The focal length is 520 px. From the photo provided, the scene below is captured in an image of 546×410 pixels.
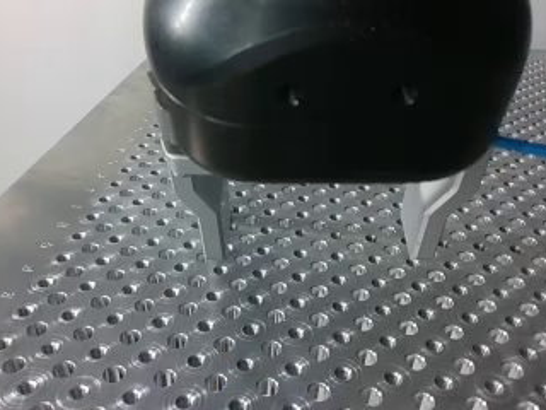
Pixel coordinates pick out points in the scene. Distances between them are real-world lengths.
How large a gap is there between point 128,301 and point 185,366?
0.049m

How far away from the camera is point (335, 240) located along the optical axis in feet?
0.949

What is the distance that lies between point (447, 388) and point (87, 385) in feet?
0.459

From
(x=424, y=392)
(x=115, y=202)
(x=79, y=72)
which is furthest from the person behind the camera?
(x=79, y=72)

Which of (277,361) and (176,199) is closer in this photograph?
(277,361)

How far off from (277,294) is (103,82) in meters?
1.123

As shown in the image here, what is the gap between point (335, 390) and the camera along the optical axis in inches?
7.86

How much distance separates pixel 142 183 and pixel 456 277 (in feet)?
0.652

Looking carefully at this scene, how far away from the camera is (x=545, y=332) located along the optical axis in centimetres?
23.2

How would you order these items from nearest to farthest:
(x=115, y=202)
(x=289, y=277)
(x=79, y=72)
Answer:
(x=289, y=277) < (x=115, y=202) < (x=79, y=72)

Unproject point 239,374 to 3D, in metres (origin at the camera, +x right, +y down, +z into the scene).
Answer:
(-0.013, 0.068, 0.204)

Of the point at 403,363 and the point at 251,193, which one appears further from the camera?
the point at 251,193

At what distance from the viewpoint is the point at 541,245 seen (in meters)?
0.293

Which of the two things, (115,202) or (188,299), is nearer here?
(188,299)

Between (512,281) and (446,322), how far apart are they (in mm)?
54

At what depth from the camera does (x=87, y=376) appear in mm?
201

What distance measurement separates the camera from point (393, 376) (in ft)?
0.679

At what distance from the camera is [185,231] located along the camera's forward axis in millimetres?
291

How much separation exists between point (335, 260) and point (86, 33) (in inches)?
43.01

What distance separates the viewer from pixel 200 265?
0.264 metres

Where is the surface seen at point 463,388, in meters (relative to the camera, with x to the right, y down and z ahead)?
(0.075, 0.073, 0.203)

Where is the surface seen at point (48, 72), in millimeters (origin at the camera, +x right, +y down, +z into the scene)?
(-525, -309, 1238)

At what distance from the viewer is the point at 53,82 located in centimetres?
125.0
